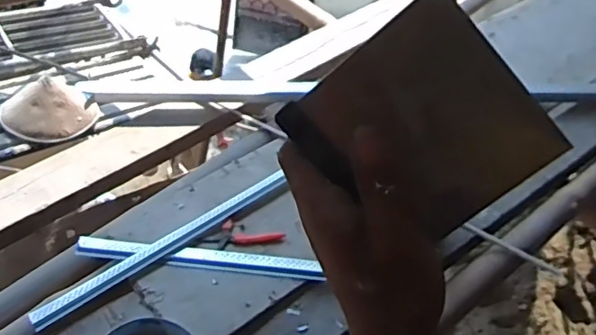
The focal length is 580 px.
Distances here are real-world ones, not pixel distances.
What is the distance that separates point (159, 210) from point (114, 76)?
1.826 meters

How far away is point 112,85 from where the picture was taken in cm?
276.7

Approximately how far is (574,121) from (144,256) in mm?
1154

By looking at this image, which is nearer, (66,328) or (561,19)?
(66,328)

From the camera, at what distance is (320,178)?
315 millimetres

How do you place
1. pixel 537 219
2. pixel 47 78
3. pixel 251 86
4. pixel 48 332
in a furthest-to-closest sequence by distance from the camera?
pixel 47 78, pixel 251 86, pixel 537 219, pixel 48 332

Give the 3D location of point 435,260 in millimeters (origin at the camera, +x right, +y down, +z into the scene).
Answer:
(69, 47, 311)

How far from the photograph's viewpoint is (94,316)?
0.976 m

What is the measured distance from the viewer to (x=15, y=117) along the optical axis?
2.216 metres

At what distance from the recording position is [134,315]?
0.971m

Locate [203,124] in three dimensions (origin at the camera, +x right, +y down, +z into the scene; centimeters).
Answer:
(-22.5, -10.2, 137.0)

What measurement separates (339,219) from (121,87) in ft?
8.772

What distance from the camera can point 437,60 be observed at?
309mm

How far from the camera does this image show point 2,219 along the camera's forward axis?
1.111 meters

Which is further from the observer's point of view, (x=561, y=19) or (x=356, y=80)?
(x=561, y=19)

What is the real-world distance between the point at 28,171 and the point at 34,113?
3.633 ft

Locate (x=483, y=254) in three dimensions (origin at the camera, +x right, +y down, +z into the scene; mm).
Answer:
(365, 174, 1239)

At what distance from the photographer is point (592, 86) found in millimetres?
1661

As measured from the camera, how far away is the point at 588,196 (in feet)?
4.657

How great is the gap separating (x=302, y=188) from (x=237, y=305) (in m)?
0.746

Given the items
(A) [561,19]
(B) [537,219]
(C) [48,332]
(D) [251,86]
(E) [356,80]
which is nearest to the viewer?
(E) [356,80]

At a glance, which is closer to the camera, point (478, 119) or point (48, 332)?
point (478, 119)

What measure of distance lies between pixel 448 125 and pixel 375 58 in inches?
2.11
